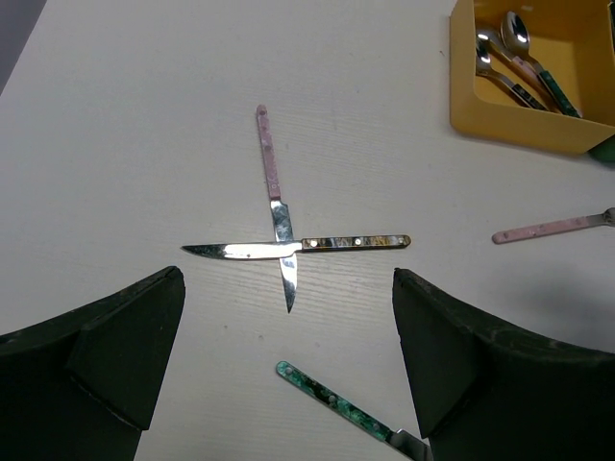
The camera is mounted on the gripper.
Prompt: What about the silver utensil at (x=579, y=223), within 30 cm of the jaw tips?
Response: No.

